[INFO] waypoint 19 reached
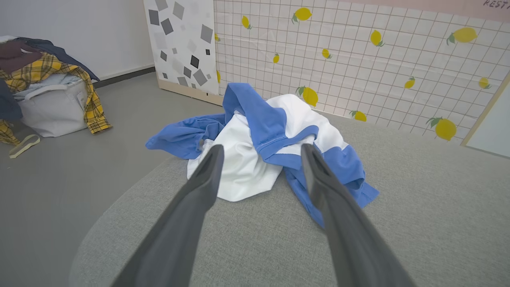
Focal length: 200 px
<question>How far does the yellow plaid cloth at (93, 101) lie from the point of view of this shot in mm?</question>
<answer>Roughly 977 mm.</answer>
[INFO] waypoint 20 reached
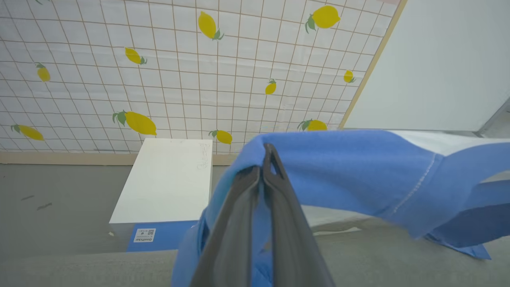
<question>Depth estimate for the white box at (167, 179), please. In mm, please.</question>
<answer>Roughly 523 mm.</answer>
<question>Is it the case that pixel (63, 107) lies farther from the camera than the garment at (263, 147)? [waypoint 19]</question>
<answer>Yes.</answer>
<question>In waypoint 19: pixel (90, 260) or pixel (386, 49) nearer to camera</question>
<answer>Pixel (90, 260).</answer>
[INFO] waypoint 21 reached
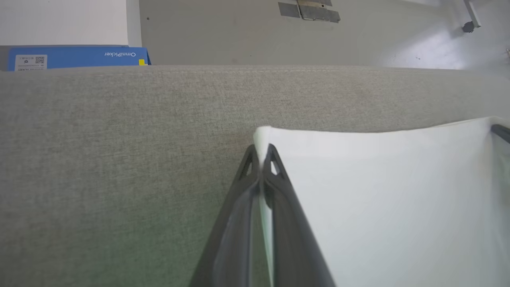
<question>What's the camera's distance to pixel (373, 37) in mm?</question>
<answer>Roughly 726 mm.</answer>
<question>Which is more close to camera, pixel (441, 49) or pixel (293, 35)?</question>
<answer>Pixel (293, 35).</answer>
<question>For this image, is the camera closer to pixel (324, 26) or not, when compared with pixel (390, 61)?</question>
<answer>Yes.</answer>
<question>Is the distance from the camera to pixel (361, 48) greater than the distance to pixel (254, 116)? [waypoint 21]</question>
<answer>Yes.</answer>
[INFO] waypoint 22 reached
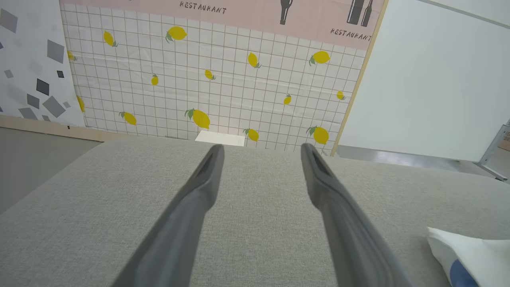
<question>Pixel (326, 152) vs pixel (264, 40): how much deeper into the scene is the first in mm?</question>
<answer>Roughly 209 mm.</answer>
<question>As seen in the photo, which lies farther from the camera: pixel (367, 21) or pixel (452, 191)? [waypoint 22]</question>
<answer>Pixel (367, 21).</answer>
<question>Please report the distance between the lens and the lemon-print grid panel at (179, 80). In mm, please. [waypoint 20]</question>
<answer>Roughly 509 mm.</answer>
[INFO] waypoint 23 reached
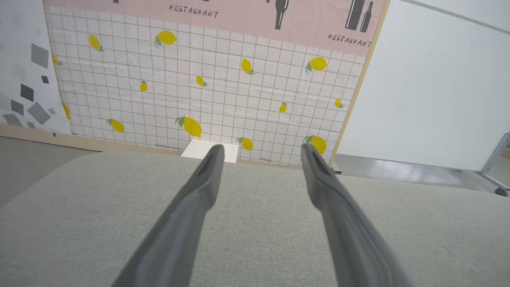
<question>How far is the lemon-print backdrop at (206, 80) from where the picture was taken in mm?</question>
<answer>Roughly 768 mm.</answer>
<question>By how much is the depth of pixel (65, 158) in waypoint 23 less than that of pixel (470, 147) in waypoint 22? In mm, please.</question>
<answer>328 mm.</answer>
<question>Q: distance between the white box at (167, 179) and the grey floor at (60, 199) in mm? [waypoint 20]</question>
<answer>Roughly 378 mm.</answer>
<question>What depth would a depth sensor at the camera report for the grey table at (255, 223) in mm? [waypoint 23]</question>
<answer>Roughly 261 mm.</answer>
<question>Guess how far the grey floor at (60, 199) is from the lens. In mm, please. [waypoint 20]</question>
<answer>Roughly 582 mm.</answer>
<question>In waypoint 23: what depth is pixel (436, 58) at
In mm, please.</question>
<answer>Roughly 888 mm.</answer>
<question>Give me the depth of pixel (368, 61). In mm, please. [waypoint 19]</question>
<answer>Roughly 778 mm.</answer>
